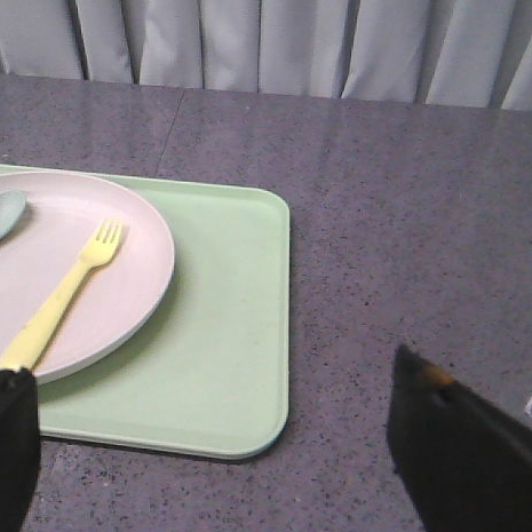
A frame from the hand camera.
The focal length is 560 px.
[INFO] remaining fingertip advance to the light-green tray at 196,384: 20 cm
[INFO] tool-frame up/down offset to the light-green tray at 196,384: Down 13 cm
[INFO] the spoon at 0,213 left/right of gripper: Left
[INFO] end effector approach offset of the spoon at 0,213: 34 cm
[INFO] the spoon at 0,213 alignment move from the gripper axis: Left 17 cm, down 6 cm
